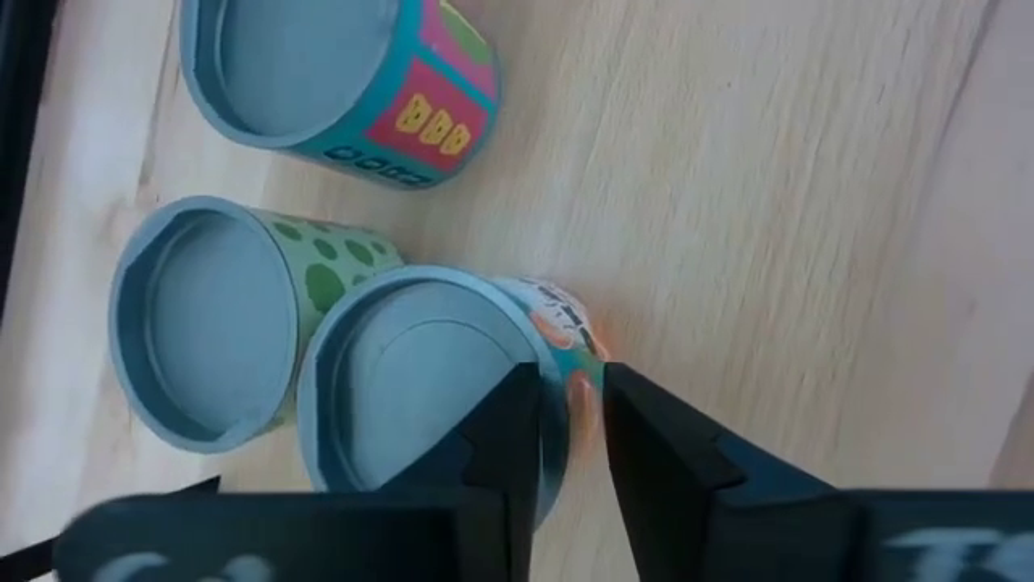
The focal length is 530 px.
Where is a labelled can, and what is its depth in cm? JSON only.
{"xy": [349, 83], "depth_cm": 12.0}
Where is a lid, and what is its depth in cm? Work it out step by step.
Position in the image: (202, 316)
Edges: (204, 198), (204, 451)
Apparent size = 451 − 198 = 253 px
Actual size ≈ 6.4 cm
Distance from the camera = focal length × actual size ÷ apparent size = 530 × 6.4 ÷ 253 = 13.4 cm
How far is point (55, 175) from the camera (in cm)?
30.5
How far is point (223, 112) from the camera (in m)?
0.129
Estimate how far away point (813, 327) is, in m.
0.137
